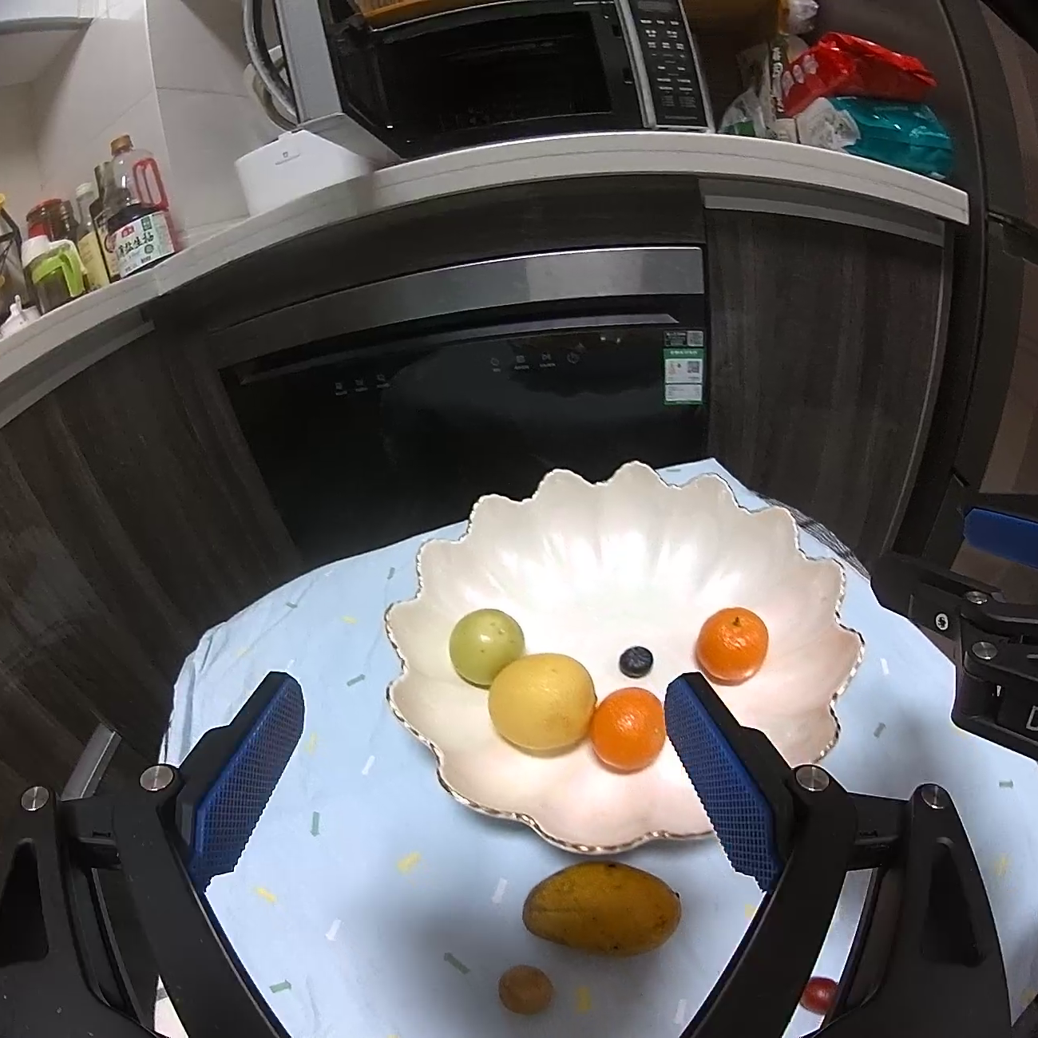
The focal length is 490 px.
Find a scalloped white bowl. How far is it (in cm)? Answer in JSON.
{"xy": [618, 552], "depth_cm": 37.1}
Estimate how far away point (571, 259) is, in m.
0.42
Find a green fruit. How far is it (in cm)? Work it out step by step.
Location: (486, 645)
Opposite edges: (456, 672), (512, 617)
Size in pixels = sqrt((512 - 456)^2 + (672 - 617)^2) = 78 px
Physical size ≈ 4.9 cm
Distance from the camera = focal length * physical size / size in pixels = 490 * 4.9 / 78 = 30.8 cm
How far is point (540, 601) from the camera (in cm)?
35.9
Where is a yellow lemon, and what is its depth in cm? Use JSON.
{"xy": [542, 703], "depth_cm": 24.6}
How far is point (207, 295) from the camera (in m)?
0.48
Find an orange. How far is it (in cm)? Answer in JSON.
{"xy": [627, 729], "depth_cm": 23.5}
